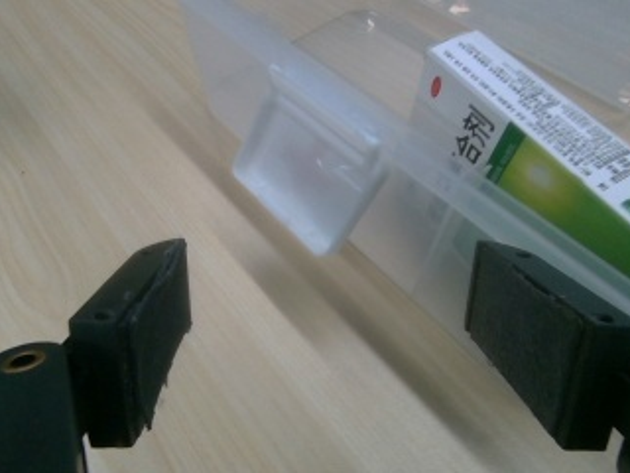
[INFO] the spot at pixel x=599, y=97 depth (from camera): 31.2 cm
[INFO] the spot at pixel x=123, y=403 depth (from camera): 6.6 cm
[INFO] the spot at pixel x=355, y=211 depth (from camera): 17.2 cm
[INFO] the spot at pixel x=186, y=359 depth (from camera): 21.3 cm
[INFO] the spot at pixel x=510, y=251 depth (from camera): 9.3 cm
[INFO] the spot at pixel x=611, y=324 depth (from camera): 6.8 cm
